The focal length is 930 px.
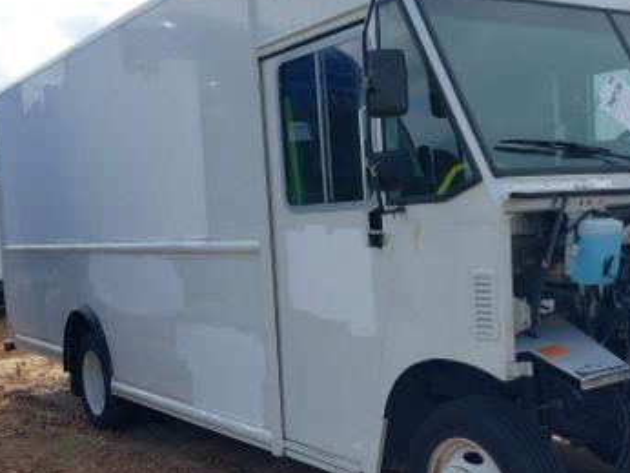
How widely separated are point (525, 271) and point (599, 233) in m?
0.36

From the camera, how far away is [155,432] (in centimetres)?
737

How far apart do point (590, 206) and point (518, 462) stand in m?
1.06

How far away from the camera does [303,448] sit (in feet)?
16.1

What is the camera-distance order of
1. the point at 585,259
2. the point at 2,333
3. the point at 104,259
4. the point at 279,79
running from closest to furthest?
the point at 585,259, the point at 279,79, the point at 104,259, the point at 2,333

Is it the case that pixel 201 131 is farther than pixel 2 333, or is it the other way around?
pixel 2 333

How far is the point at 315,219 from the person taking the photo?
15.3 feet

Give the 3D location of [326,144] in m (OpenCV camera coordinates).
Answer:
(0.06, -0.45, 4.61)

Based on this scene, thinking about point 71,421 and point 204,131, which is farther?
point 71,421

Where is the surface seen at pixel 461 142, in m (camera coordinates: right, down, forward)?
(0.60, -0.38, 3.77)

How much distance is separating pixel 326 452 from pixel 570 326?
1498 mm

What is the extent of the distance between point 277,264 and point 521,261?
164 cm

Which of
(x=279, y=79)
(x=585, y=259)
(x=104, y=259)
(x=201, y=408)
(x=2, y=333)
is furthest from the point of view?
(x=2, y=333)

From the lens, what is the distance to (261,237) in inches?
199

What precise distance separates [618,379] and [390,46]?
1.73m

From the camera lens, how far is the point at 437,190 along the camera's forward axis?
12.7 ft

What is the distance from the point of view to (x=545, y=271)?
144 inches

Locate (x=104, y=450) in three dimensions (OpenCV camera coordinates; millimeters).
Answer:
(-1552, 1585, 6939)

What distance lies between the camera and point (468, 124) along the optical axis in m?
3.78

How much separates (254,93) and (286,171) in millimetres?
472

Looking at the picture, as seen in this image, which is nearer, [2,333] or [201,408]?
[201,408]

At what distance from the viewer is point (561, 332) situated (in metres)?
3.82

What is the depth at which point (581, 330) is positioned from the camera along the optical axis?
154 inches
